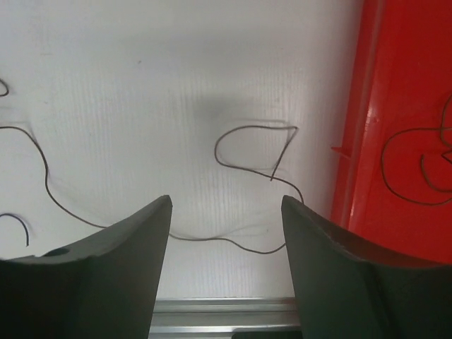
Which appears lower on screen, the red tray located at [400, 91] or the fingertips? The fingertips are lower in the camera image.
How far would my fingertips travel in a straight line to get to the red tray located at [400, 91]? The gap is 8.6 in.
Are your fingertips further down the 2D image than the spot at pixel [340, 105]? Yes.
